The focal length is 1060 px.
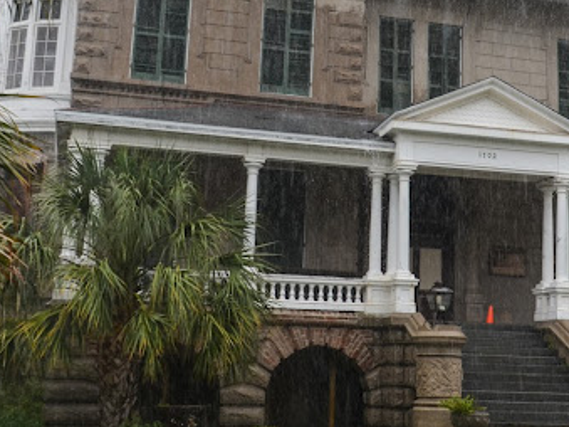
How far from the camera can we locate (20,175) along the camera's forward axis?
8206 millimetres

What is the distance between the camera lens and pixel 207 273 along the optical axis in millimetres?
14690

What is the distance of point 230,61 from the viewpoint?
22083 mm

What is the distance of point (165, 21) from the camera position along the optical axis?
2194 centimetres

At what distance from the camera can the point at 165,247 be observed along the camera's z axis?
1498 centimetres

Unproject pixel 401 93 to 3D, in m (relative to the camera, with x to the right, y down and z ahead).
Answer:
(2.61, -2.66, 23.24)

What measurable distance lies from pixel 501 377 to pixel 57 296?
7247 millimetres

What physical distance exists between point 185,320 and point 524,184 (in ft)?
36.0

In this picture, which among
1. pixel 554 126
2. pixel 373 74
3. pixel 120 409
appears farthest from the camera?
pixel 373 74

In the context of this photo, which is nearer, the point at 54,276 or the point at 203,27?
the point at 54,276

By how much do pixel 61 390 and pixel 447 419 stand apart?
6087 mm

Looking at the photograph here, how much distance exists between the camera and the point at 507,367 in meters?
17.7

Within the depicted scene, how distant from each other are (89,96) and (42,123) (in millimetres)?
1712

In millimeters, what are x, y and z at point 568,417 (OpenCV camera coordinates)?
(4302, 3094, 15931)

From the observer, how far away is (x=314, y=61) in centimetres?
2231

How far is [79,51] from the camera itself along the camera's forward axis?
70.9 feet

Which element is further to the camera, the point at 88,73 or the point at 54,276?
the point at 88,73

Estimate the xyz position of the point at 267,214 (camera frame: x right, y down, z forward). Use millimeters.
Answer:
(-331, 11, 21567)

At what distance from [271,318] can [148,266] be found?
2.96m

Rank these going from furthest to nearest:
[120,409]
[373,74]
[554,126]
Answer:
[373,74] → [554,126] → [120,409]

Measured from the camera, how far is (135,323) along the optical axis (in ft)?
46.5

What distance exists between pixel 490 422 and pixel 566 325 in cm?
380

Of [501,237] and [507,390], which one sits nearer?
[507,390]
